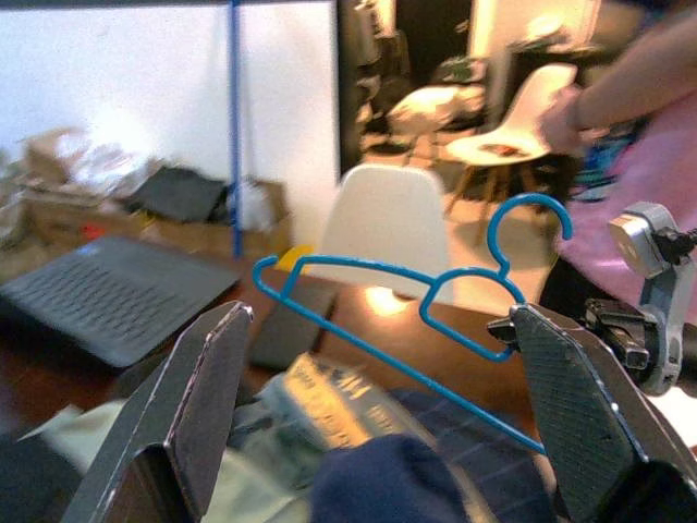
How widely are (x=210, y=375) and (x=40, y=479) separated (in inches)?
8.31

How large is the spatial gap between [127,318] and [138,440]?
525 millimetres

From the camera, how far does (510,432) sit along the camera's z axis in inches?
14.95

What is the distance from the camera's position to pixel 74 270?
61.6 cm

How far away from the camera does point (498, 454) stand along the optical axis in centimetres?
36.6

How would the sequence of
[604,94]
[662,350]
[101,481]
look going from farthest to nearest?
[604,94], [662,350], [101,481]

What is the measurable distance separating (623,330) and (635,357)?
26 millimetres

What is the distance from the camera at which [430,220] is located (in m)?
0.92

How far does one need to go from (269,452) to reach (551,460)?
0.28 meters

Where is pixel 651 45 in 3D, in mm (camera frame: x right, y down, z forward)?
(373, -267, 549)

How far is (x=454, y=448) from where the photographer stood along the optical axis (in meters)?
0.37

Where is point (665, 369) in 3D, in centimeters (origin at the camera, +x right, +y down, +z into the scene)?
(20.5, 7.1, 28.8)

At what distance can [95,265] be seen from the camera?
0.63 meters

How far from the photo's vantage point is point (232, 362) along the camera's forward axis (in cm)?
9.6

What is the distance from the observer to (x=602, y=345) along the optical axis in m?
0.09

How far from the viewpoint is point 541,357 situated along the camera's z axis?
3.81 inches

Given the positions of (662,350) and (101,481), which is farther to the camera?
(662,350)

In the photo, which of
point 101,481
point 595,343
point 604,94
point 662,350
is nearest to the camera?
point 101,481

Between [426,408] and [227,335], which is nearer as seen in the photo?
[227,335]

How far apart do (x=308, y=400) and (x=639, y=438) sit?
0.32m

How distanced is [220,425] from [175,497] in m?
0.02

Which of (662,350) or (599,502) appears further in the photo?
(662,350)

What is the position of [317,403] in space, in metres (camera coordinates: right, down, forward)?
(-0.028, 0.118, 0.365)
